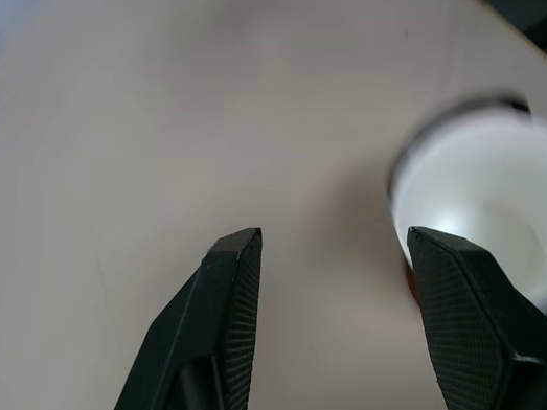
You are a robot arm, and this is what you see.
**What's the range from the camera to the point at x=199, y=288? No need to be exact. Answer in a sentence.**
In this image, the depth of the point at x=199, y=288 is roughly 7 centimeters.

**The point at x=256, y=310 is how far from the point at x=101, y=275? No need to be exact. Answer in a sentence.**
The distance of the point at x=101, y=275 from the point at x=256, y=310 is about 28 centimeters.

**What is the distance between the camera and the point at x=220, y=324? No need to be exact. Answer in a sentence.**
From where the picture was taken, the point at x=220, y=324 is about 6 centimeters away.

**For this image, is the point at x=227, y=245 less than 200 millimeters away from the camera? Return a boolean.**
True

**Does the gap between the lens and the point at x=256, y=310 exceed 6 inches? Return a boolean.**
False

